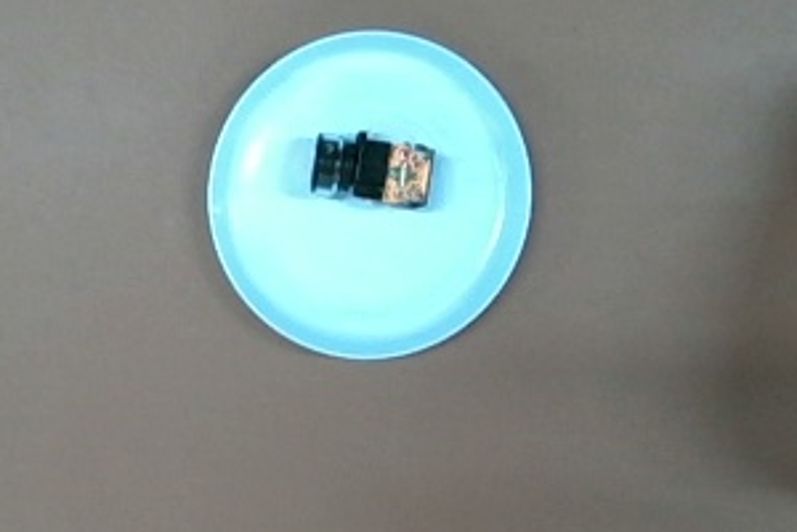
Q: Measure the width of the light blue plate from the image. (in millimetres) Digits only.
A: 185
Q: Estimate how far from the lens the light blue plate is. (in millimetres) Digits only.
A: 613
